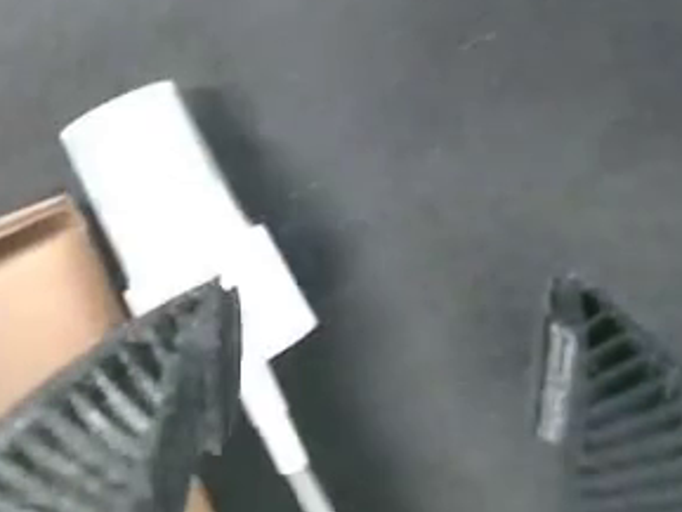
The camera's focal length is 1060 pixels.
(1) Point (522, 263) closer than point (29, 435)? Write 1 for yes and 0 for no.
Solution: 0
(2) What distance separates point (359, 152) from point (548, 142)? A rough figure will do. Reply in plain English.
Solution: Between point (359, 152) and point (548, 142), the distance is 3 centimeters.
(3) In this image, which is closer: point (223, 319) or point (548, 142)? Reply in plain English.
Solution: Comparing point (223, 319) and point (548, 142), the smaller distance from the camera belongs to point (223, 319).
(4) Who's closer to the camera, point (265, 484) or point (605, 81)? Reply in plain English.
Solution: Between point (605, 81) and point (265, 484), the nearer to the camera turns out to be point (605, 81).
(5) Along the viewing direction, how far away is point (359, 152)? A rough figure will do. Reply in plain English.
Solution: Point (359, 152) lies at roughly 17 centimeters from the camera.
(6) dist point (605, 81) to point (223, 319)? A rough figure will do. Reply in plain English.
Solution: The straight-line distance between point (605, 81) and point (223, 319) is 7 centimeters.
(7) Determine the distance from point (29, 435) to point (265, 484). A rough figure will do. Reply in plain English.
Solution: The distance of point (29, 435) from point (265, 484) is about 9 centimeters.
